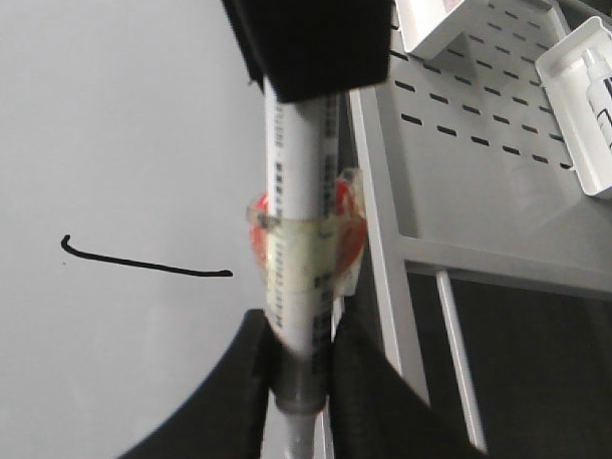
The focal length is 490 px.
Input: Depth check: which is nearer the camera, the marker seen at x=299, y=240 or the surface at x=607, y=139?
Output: That's the marker seen at x=299, y=240.
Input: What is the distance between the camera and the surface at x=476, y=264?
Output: 38.3 cm.
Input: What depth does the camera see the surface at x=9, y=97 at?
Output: Roughly 25.7 cm from the viewpoint.
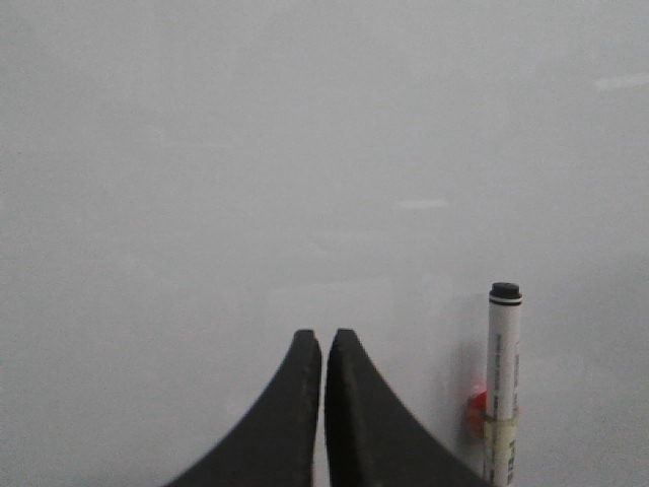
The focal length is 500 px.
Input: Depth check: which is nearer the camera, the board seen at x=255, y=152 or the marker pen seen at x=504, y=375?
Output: That's the board.
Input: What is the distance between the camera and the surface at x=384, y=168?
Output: 23.8 cm.
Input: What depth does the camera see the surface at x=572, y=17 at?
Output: Roughly 25.8 cm from the viewpoint.
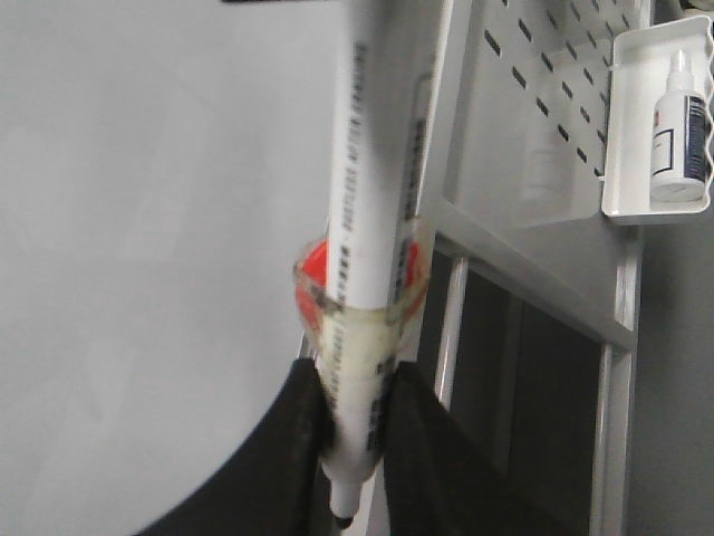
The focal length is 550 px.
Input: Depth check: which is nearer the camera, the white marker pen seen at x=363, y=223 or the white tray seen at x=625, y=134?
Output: That's the white marker pen.
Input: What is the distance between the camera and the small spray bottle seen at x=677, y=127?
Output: 48.9 cm.
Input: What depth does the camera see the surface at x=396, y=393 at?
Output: Roughly 9.9 cm from the viewpoint.
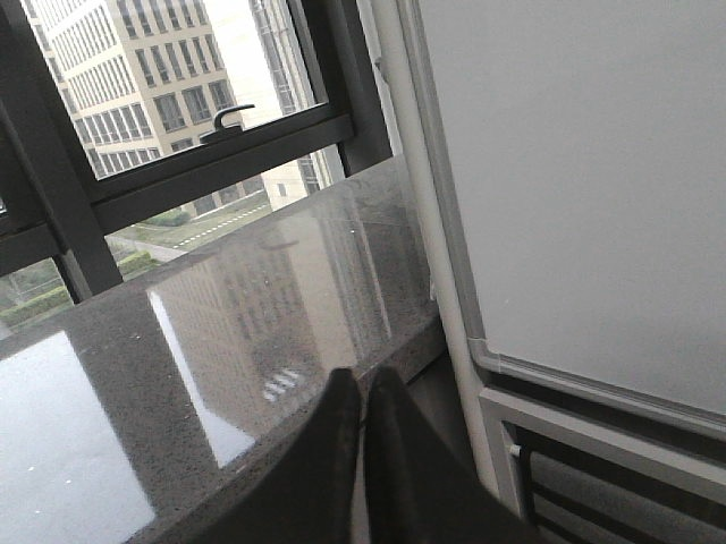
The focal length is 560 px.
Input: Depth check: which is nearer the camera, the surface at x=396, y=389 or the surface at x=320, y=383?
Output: That's the surface at x=396, y=389.
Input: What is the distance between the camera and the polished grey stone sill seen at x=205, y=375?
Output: 53.2 cm.
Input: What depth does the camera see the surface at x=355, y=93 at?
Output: Roughly 133.2 cm from the viewpoint.
